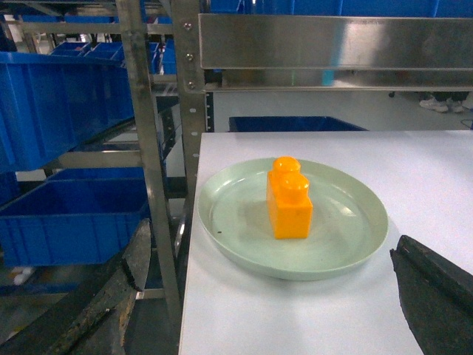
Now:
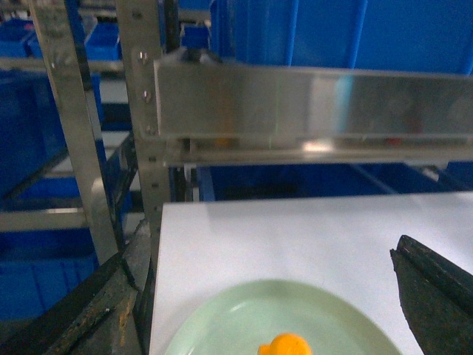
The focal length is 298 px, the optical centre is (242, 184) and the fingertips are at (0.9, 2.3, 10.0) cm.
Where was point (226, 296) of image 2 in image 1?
[248, 164]
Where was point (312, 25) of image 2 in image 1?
out of view
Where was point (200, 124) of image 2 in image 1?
[230, 59]
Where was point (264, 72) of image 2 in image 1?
[276, 18]
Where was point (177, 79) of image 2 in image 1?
[213, 25]
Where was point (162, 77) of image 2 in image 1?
[203, 23]
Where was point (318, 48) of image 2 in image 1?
[311, 4]
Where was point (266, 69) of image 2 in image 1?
[277, 16]
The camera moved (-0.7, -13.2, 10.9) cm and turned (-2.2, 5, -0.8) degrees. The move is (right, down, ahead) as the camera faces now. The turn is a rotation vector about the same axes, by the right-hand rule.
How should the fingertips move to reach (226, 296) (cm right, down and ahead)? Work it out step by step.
Same point in image 1: (248, 164)
Lens distortion: small
With the camera's turn undone = (248, 164) rotated by (2.2, -5, 0.8) degrees = (222, 152)
Parallax in y = 152 - 296 = -144 px
Pixels from centre = 152 - 184 = -32 px
Depth = (focal length · move down - pixels from centre · move ahead) / parallax = (298 · (-13.2) - (-32) · 10.9) / (-144) = (-3933.6 - (-348.8)) / (-144) = -3584.8 / (-144) = 24.9 cm
Right of the camera = (x - centre x) · depth / focal length = (226 - 242) · 24.9 / 298 = -1.3 cm
Down from the camera = (y - centre y) · depth / focal length = (296 - 184) · 24.9 / 298 = 9.4 cm
From the fingertips = (right, down, depth) - fingertips = (-1.3, 9.4, 24.9) - (0.9, 2.3, 10.0) = (-2.2, 7.1, 14.9) cm
If I closed now, would that point be between the fingertips? no
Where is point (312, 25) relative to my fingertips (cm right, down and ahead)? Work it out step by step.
Same point in image 1: out of view, so can't triangulate
Estimated depth ≈ 27.5 cm
Right of the camera = (x - centre x) · depth / focal length = (312 - 242) · 27.5 / 298 = 6.5 cm
Down from the camera = (y - centre y) · depth / focal length = (25 - 184) · 27.5 / 298 = -14.7 cm
From the fingertips = (right, down, depth) - fingertips = (6.5, -14.7, 27.5) - (0.9, 2.3, 10.0) = (5.6, -17.0, 17.5) cm
If I closed now, would that point be between the fingertips? no
